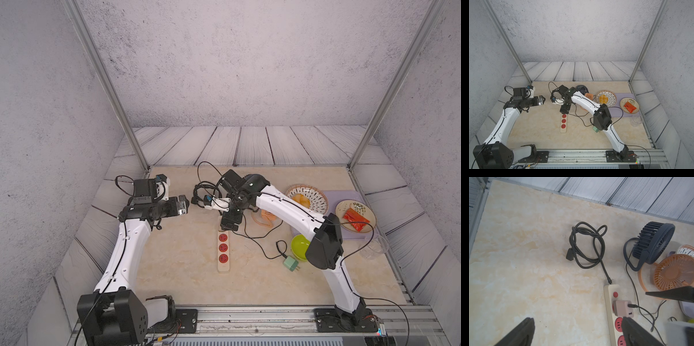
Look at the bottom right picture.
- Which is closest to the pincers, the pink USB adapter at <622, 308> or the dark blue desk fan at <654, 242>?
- The pink USB adapter.
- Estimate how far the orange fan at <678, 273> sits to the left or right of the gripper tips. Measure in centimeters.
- 31.2 centimetres to the right.
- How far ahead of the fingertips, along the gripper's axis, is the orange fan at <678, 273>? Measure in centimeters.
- ~18.2 centimetres.
